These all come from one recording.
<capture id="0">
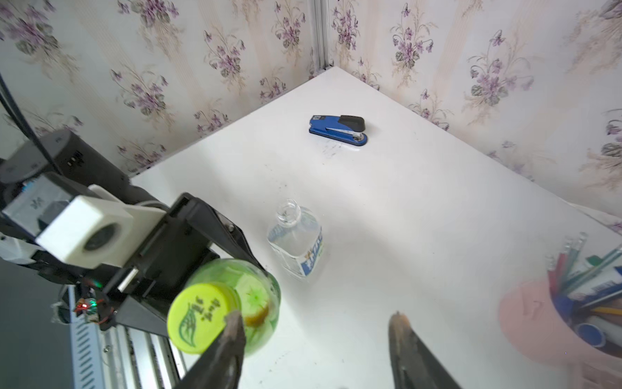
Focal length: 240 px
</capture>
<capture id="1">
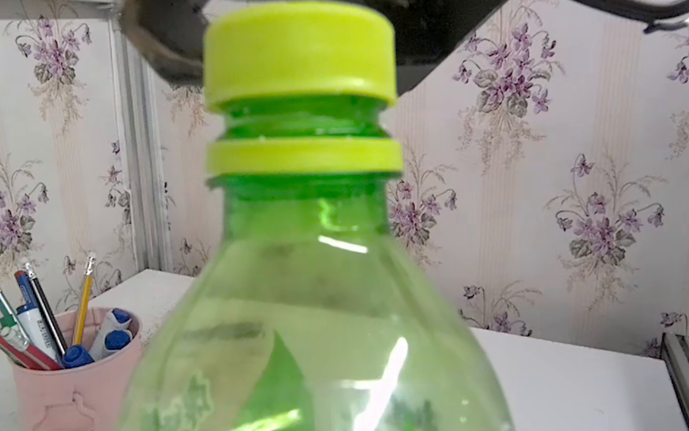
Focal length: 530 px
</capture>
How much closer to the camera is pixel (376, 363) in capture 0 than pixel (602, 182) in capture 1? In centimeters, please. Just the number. 29
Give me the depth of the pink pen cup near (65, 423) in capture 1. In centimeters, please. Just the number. 36
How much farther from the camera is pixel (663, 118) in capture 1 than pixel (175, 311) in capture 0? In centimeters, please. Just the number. 49
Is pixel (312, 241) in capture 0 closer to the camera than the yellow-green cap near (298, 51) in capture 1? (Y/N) N
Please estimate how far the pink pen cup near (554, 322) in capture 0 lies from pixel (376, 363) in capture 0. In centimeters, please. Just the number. 23
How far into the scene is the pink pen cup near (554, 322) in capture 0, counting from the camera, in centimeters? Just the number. 28
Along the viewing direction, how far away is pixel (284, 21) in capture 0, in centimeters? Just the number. 72
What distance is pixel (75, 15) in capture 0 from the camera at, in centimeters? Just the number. 46
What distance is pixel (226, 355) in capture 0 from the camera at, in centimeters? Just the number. 8
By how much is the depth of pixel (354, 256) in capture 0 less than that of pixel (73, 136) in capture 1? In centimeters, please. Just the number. 28
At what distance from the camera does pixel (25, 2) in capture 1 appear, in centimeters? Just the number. 64
